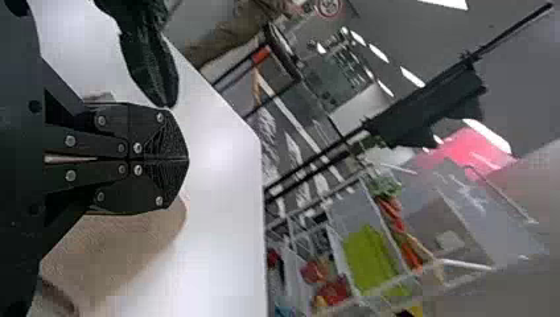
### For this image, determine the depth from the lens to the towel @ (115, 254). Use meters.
Around 0.32 meters

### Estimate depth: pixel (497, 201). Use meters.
Around 1.80 meters

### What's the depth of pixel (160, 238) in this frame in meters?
Around 0.38 meters

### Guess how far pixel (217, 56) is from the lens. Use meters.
Around 1.99 meters

